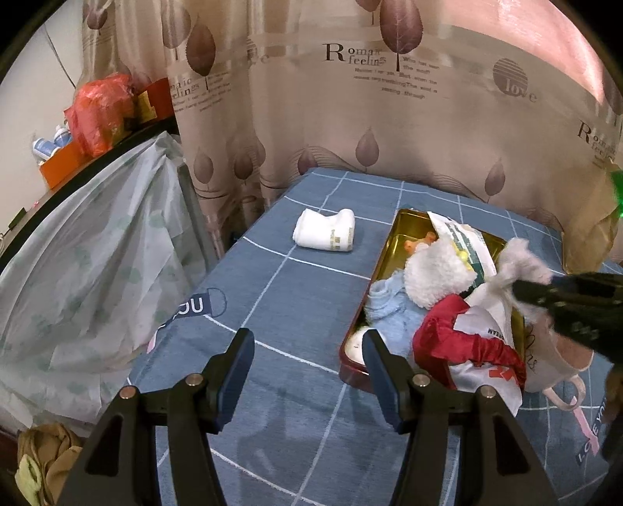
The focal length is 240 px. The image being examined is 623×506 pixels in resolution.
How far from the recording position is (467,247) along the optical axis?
214 mm

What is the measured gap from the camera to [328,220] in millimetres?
326

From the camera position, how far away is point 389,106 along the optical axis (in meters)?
0.354

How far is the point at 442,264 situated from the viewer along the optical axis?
0.185 m

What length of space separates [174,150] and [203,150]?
0.180 metres

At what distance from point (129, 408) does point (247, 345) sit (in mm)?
61

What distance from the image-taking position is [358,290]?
27.8 cm

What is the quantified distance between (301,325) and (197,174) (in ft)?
1.480

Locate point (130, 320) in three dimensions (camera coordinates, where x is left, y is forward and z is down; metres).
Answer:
(0.498, 0.526, 0.147)

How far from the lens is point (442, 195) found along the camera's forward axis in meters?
0.414

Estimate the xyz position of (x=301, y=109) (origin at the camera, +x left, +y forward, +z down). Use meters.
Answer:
(0.013, 0.427, -0.336)

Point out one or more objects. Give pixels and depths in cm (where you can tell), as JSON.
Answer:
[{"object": "white fluffy toy", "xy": [436, 276], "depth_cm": 18.8}, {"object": "rolled white sock", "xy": [325, 234], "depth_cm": 31.6}, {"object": "blue sock", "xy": [389, 308], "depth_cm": 21.1}, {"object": "tin", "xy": [393, 249]}, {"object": "table", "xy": [273, 296], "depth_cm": 27.9}, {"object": "curtain", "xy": [351, 97], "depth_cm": 37.3}]

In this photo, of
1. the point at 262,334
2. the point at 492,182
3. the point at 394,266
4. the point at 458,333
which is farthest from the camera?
the point at 492,182

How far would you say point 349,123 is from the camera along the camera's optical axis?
0.418 meters

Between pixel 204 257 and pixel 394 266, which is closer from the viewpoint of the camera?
pixel 394 266

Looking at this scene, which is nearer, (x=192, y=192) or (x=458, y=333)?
(x=458, y=333)

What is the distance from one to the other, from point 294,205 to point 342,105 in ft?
0.772

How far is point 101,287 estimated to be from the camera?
441mm
